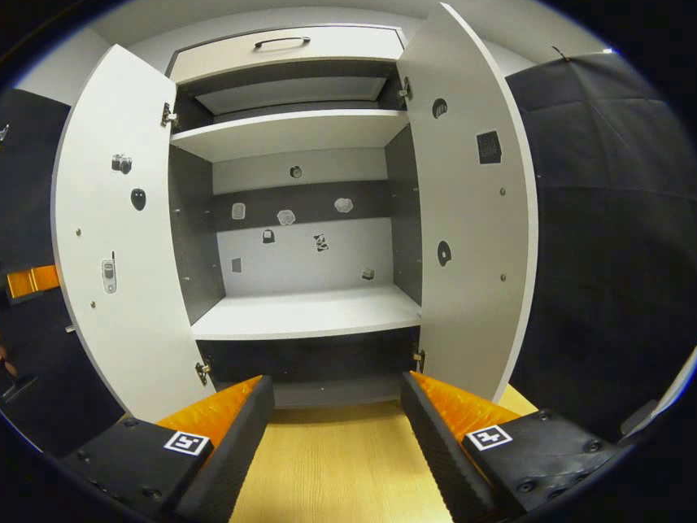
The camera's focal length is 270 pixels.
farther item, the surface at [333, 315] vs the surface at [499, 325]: surface at [333, 315]
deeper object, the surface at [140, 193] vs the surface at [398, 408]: surface at [398, 408]
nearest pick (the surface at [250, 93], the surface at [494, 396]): surface at [494, 396]
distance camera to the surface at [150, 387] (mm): 301
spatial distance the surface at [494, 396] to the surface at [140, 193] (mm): 624
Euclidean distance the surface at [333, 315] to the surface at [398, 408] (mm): 387
